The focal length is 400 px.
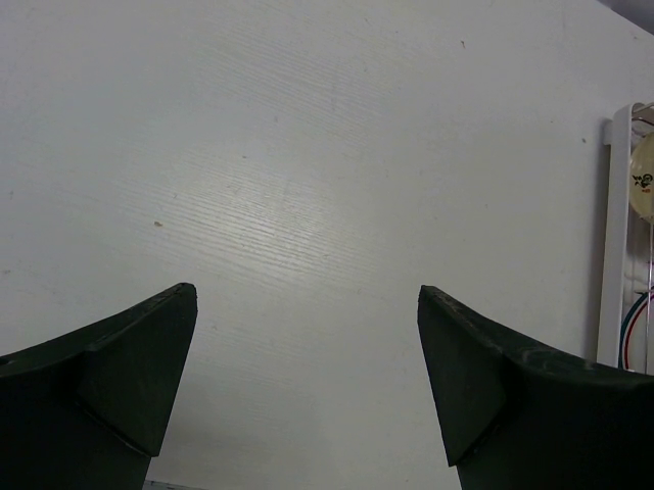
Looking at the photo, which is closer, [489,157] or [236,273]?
[236,273]

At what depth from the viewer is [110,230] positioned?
1.122ft

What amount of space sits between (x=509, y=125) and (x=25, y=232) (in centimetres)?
51.5

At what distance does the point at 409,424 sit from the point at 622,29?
618 mm

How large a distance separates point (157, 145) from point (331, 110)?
175 mm

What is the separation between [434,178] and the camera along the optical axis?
1.448ft

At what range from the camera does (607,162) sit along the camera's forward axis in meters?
0.523

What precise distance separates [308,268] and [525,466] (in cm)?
31.9

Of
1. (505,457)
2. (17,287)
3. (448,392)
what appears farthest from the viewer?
(17,287)

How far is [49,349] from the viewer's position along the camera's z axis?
3.35 inches

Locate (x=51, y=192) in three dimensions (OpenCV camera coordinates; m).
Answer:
(-0.224, -0.047, 0.332)

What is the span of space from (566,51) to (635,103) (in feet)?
0.358

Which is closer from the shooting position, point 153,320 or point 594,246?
point 153,320

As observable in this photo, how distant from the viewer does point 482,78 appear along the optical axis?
1.576ft

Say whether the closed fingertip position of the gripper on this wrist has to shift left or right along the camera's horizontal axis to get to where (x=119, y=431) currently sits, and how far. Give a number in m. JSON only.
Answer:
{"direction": "left", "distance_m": 0.042}

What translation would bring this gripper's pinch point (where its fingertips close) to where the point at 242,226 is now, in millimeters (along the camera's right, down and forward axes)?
(-66, -38, 225)

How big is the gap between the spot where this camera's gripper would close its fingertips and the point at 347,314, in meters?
0.251

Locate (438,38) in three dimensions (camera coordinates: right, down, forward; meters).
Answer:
(0.141, -0.249, 0.469)

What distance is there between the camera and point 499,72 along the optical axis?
19.25 inches

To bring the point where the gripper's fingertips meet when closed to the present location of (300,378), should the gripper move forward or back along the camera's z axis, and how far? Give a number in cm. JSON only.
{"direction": "forward", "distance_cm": 22.3}

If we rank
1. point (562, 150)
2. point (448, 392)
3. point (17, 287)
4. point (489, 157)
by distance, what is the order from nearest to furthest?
1. point (448, 392)
2. point (17, 287)
3. point (489, 157)
4. point (562, 150)

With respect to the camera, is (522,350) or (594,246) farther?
(594,246)

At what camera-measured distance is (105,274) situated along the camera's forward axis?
33.6 centimetres

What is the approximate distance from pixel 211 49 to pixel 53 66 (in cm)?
13.7

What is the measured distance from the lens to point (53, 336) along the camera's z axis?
0.320m

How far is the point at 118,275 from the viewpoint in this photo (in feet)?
1.113

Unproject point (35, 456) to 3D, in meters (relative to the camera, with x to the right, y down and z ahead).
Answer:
(-0.050, 0.037, 0.070)
